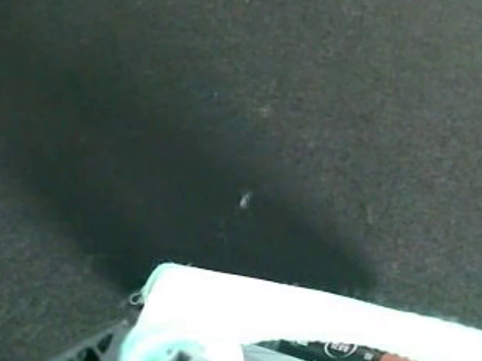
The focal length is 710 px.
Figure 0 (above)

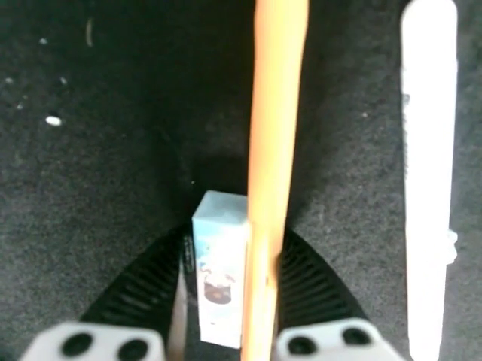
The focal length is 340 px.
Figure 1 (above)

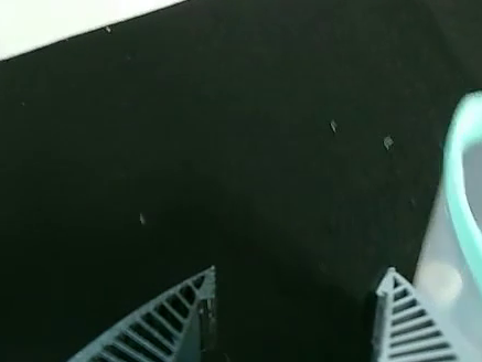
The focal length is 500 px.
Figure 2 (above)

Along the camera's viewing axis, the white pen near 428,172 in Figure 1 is 118 millimeters out.
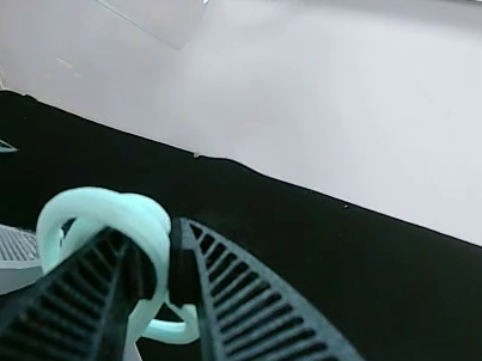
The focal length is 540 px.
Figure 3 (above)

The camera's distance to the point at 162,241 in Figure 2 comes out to 365 millimeters.
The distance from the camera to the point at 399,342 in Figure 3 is 465 millimeters.
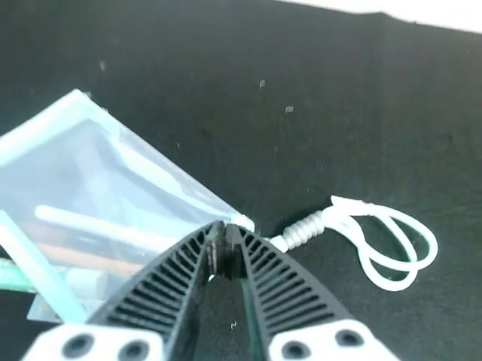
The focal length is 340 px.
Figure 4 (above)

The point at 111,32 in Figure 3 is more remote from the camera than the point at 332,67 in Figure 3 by 103 millimeters.
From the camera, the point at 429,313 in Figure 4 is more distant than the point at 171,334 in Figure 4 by 169 millimeters.
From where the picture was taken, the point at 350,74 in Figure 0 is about 279 millimeters away.
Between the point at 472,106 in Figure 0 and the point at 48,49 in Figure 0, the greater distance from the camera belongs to the point at 472,106 in Figure 0.
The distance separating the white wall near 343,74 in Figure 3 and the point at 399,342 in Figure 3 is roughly 222 millimeters.
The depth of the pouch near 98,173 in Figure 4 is 301 millimeters.
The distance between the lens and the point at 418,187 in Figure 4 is 310 millimeters.
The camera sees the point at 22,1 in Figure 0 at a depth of 250 millimeters.
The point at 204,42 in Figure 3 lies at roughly 515 millimeters from the camera.
